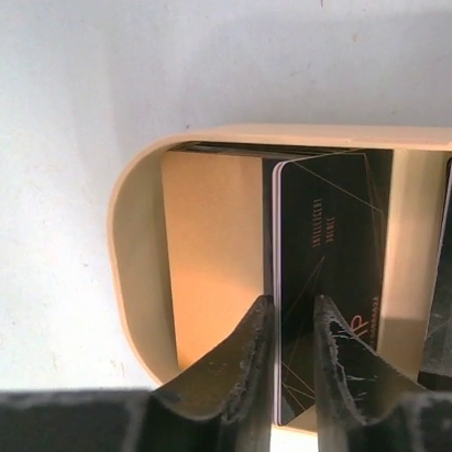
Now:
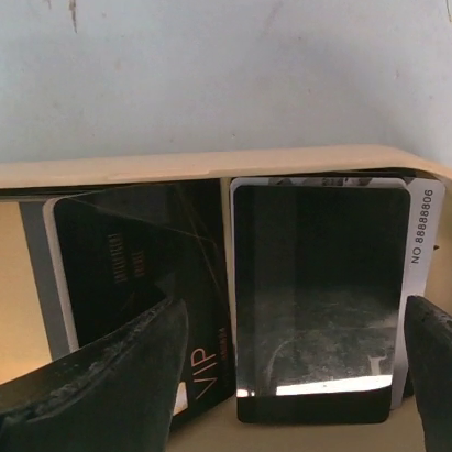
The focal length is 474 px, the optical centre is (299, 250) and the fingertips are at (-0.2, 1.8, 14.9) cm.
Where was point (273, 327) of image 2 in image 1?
out of view
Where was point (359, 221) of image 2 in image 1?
out of view
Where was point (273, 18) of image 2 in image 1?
out of view
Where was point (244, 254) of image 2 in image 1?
out of view
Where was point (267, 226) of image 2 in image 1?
out of view
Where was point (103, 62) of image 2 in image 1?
[342, 34]
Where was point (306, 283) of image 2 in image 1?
out of view
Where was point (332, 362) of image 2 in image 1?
out of view
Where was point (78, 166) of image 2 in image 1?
[314, 130]
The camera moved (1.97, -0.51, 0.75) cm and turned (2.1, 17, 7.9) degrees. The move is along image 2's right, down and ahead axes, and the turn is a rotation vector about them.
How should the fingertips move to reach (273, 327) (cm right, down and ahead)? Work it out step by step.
Match in image 1: out of view, so can't triangulate
Estimated depth ~ 15.7 cm
Right of the camera = (x - centre x) * depth / focal length = (273 - 299) * 15.7 / 474 = -0.9 cm
Down from the camera = (y - centre y) * depth / focal length = (327 - 250) * 15.7 / 474 = 2.6 cm
Offset = (right, down, depth) - fingertips = (-0.9, 2.6, 15.7) - (-0.2, 1.8, 14.9) = (-0.7, 0.8, 0.8) cm
Would closing now pinch that exact spot? maybe
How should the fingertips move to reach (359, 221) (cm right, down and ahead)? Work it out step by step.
Match in image 1: out of view, so can't triangulate
Estimated depth ~ 14.7 cm
Right of the camera = (x - centre x) * depth / focal length = (359 - 299) * 14.7 / 474 = 1.9 cm
Down from the camera = (y - centre y) * depth / focal length = (221 - 250) * 14.7 / 474 = -0.9 cm
Offset = (right, down, depth) - fingertips = (1.9, -0.9, 14.7) - (-0.2, 1.8, 14.9) = (2.1, -2.7, -0.2) cm
Would closing now pinch that exact spot? no
